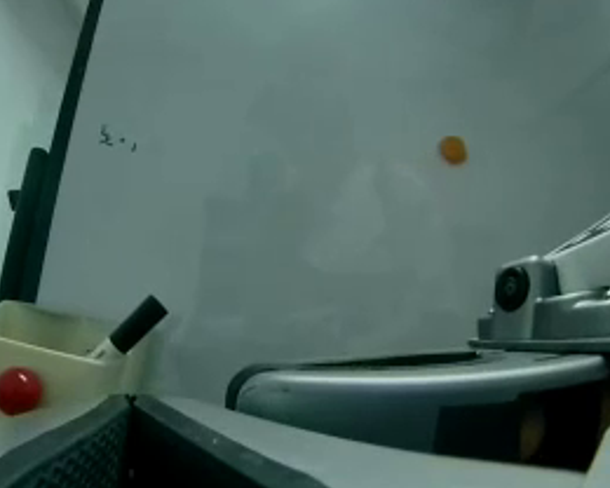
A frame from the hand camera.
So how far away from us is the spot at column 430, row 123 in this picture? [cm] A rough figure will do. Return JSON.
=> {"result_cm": 43}
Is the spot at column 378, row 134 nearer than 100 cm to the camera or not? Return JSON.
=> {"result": true}
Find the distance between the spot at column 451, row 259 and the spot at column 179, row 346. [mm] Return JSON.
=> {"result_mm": 283}
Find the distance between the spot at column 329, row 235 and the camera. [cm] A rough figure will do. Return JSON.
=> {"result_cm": 36}
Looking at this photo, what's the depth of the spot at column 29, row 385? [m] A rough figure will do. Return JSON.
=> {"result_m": 0.16}
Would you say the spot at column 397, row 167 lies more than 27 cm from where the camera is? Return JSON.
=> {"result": true}
